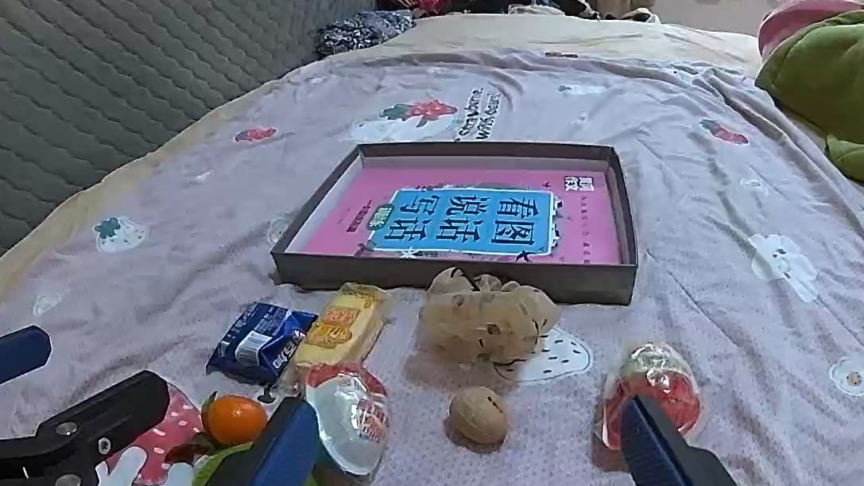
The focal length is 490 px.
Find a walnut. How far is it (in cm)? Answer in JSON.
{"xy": [479, 415], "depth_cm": 25.5}
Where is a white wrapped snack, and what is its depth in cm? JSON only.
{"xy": [350, 417], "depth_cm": 22.7}
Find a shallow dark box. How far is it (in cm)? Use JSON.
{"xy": [345, 269], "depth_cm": 39.1}
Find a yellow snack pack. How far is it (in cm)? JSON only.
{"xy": [342, 334], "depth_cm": 31.7}
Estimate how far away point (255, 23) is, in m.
1.06
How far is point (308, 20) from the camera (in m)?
1.28
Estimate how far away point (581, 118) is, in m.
0.67
